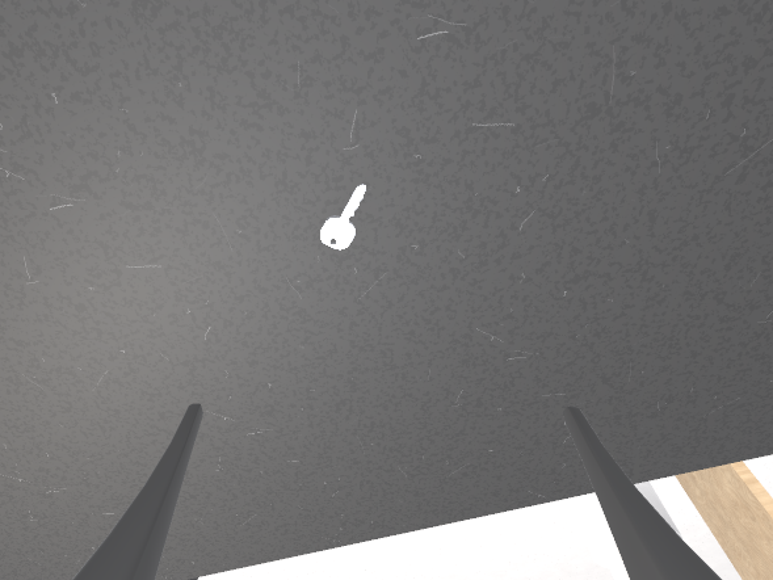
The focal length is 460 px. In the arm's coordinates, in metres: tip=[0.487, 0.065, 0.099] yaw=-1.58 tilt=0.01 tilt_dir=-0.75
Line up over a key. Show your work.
Key: pixel (343, 223)
Going straight down, the gripper lands at: (364, 178)
Offset right in the picture ≈ -0.012 m
Offset up in the picture ≈ -0.026 m
Picture right, in the arm's axes = (cos(yaw), sin(yaw)) = (cos(-1.58), sin(-1.58)) = (-0.009, -1.000)
Picture up, in the arm's axes = (-sin(yaw), cos(yaw)) = (1.000, -0.009)
Move = offset right × picture right + offset up × picture up = -0.012 × (-0.009, -1.000) + (-0.026) × (1.000, -0.009) = (-0.026, 0.012) m
Goal = tip + move = (0.487, 0.065) + (-0.026, 0.012) = (0.461, 0.077) m
Length of the move = √((-0.026)² + 0.012²) = 0.029 m
Already lined up (within 0.02 m)? 0.029 ≥ 0.02, so no
